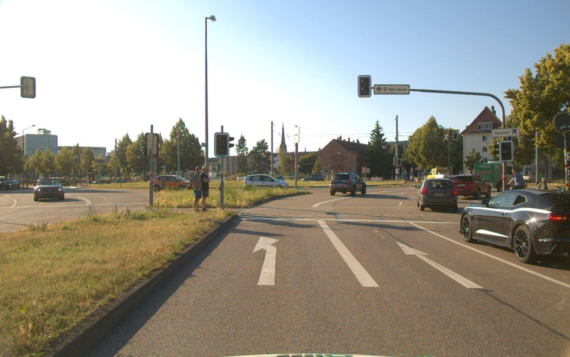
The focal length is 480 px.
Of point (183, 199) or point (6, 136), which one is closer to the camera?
point (183, 199)

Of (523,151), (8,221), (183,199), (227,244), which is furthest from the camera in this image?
(523,151)

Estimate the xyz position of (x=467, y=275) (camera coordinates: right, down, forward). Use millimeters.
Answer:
(2829, 1508, 7646)

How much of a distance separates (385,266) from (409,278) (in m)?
0.94

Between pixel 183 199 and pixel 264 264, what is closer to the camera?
pixel 264 264

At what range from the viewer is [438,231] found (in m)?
13.6

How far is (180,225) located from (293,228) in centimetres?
329

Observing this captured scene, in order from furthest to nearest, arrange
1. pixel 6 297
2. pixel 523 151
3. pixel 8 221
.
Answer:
pixel 523 151, pixel 8 221, pixel 6 297

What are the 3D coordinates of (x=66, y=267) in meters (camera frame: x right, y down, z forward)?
(-3.15, 1.24, 6.78)

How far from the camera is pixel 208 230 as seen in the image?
460 inches

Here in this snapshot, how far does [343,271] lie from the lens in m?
7.78

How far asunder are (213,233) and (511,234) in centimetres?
660

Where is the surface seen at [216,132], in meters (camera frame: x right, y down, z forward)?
(-3.08, -1.71, 20.10)

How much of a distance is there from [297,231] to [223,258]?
463cm

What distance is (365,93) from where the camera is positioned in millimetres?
22820

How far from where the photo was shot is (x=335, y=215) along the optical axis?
18.7 meters

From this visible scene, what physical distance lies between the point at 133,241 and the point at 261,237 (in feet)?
10.9

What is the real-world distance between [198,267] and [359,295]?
2.99 meters

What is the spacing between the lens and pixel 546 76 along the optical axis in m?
33.6

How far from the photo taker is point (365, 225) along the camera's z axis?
48.9 feet

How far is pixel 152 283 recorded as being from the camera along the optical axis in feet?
20.3

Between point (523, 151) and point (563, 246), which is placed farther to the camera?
point (523, 151)

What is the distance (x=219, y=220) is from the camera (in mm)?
14096
